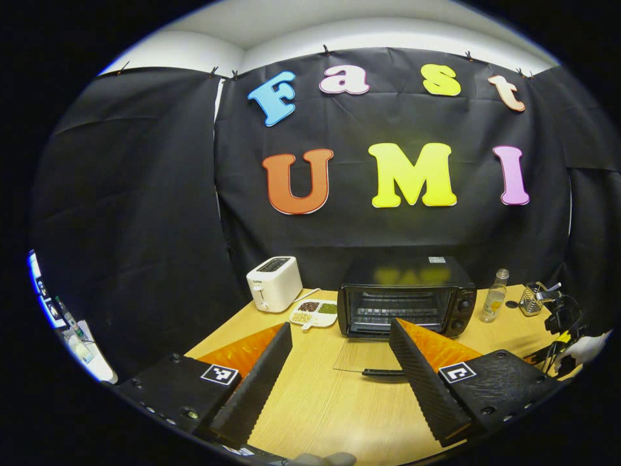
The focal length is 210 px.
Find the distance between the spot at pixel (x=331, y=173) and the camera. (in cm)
86.3 cm.
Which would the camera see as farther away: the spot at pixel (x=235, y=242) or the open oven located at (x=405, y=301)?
The spot at pixel (x=235, y=242).
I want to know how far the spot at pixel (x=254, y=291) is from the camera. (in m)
0.677 m.
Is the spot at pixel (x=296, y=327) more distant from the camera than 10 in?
Yep.
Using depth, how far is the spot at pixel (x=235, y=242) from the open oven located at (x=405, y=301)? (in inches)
33.1 in.
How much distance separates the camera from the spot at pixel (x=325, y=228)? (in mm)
885 mm.
